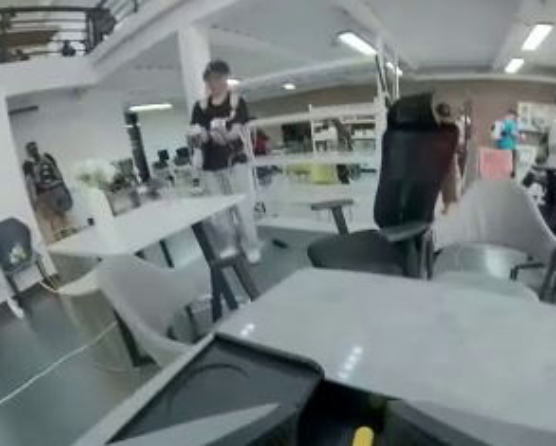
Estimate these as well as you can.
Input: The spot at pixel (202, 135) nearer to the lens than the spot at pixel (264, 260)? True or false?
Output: true
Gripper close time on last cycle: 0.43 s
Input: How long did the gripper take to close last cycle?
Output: 0.43 s
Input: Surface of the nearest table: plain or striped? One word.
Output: Plain
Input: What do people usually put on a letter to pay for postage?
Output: A stamp
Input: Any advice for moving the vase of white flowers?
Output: Grip the vase low and keep it upright so it doesn't tip or spill.
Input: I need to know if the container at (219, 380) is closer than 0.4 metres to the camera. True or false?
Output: true
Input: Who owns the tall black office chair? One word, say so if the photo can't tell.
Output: Unknown
